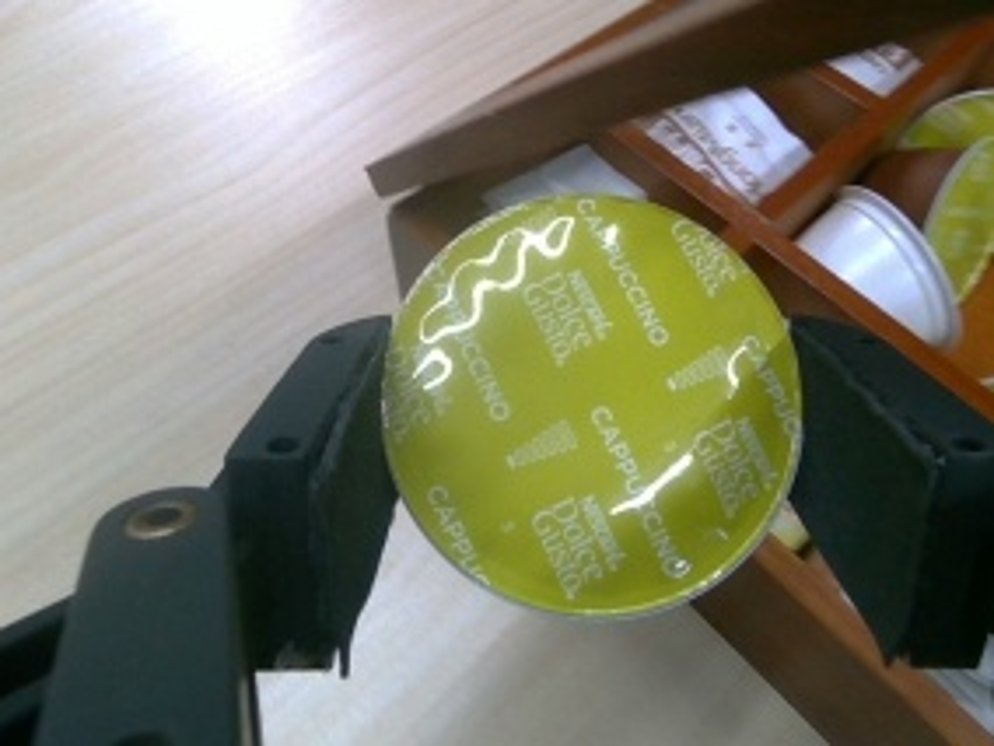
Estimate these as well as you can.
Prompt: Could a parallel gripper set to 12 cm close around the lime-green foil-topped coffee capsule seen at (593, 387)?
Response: Yep.

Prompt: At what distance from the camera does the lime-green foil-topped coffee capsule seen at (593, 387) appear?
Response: Around 3.5 in.

